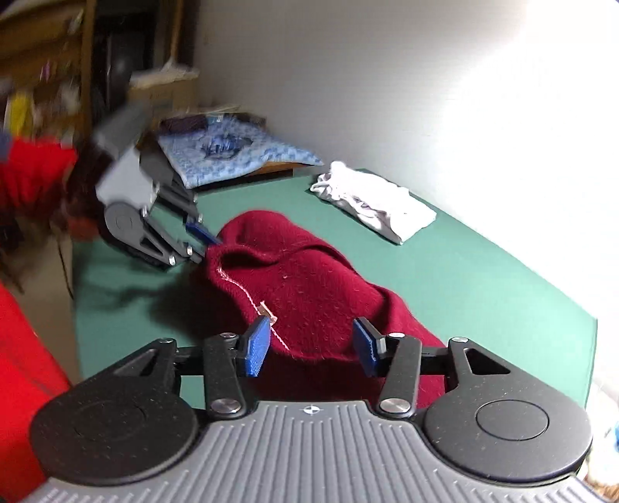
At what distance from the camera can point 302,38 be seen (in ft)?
2.820

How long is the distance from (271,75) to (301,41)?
22.8cm

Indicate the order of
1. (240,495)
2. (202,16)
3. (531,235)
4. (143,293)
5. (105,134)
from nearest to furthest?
(240,495)
(105,134)
(143,293)
(531,235)
(202,16)

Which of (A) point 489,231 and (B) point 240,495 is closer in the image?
(B) point 240,495

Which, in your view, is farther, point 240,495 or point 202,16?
point 202,16

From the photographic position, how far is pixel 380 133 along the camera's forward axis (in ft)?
2.613

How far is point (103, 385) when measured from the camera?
5.3 centimetres

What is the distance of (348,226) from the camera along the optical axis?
1.665ft

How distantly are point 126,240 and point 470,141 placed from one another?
28.50 inches

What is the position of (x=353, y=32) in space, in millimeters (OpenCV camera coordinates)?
(127, -690, 709)

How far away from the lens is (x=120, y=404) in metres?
0.049

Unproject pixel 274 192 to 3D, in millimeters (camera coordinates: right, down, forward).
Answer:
(-77, -123, 576)

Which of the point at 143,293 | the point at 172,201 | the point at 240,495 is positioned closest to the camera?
the point at 240,495

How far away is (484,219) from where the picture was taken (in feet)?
2.103

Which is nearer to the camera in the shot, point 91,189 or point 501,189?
point 91,189

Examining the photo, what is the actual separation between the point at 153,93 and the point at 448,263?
1316mm

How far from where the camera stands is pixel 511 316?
37.2cm

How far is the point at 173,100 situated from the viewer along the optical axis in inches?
42.90

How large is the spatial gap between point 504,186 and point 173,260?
27.25 inches

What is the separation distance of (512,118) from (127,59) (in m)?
2.475

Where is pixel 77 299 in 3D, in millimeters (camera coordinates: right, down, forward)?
(-305, 59, 280)

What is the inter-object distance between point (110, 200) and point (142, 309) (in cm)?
15.3

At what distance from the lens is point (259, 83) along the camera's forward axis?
3.691 ft
